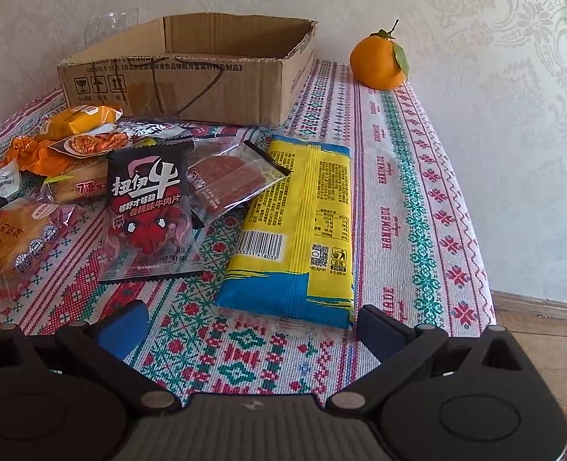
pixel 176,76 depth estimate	25 cm
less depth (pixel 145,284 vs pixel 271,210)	pixel 145,284
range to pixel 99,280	15 cm
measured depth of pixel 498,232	64 cm
